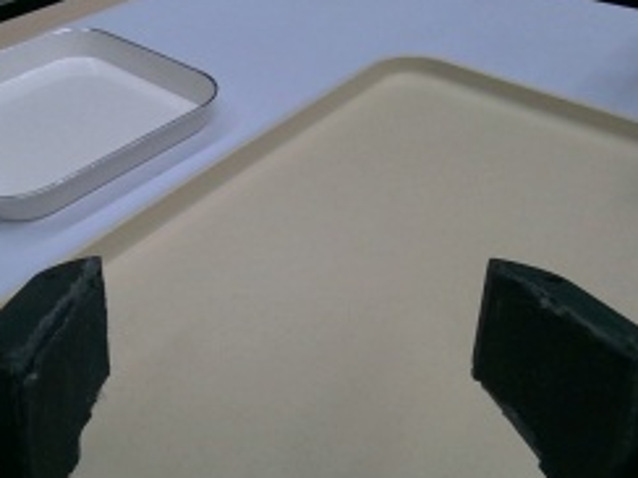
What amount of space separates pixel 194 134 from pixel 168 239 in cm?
9.1

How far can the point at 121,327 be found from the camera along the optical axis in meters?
0.213

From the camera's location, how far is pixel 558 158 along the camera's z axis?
323 millimetres

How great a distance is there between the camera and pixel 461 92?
0.366 metres

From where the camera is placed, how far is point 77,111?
32.8 centimetres

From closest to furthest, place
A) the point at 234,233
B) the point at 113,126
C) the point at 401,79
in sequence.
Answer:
the point at 234,233 < the point at 113,126 < the point at 401,79

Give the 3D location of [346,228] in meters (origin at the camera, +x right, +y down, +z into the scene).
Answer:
(0.012, -0.005, 0.267)

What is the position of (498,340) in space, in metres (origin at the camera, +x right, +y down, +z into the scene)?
(0.029, 0.017, 0.097)

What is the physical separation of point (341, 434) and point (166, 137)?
0.610 ft

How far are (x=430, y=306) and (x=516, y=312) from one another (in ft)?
0.476

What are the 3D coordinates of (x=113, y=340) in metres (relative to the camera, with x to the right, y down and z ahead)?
(-0.079, 0.039, 0.208)

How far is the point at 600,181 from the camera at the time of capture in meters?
0.309

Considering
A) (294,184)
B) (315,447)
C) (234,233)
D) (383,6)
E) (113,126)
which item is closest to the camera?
(315,447)

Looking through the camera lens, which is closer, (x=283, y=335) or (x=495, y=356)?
(x=495, y=356)

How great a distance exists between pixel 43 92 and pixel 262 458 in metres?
0.278

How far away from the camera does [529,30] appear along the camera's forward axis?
1.466ft

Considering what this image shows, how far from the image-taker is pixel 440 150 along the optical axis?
0.319 meters

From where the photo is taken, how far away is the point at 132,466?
6.86 inches

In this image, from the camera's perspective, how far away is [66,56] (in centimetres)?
37.3

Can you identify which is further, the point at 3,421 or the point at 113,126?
the point at 113,126

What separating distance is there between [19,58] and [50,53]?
2.2 centimetres

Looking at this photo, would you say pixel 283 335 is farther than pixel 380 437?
Yes

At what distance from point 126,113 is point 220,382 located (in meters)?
0.199
